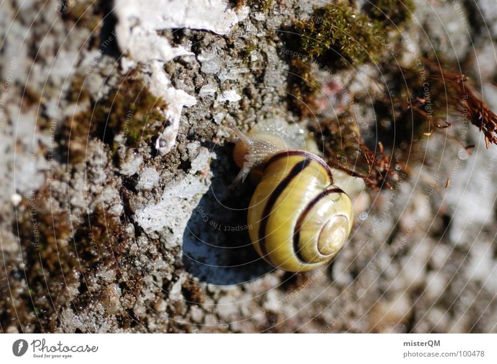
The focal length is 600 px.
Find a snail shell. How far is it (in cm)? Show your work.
Pixel: (293, 205)
Endpoints: (258, 134), (322, 264)
Apparent size = √((322 − 258)² + (264 − 134)²) = 145 px
Real size ≈ 2.2 cm
Depth = focal length × real size ÷ apparent size = 600 × 2.2 ÷ 145 = 9.1 cm
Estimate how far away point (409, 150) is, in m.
0.10
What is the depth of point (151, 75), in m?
0.09
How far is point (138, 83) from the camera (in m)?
0.09
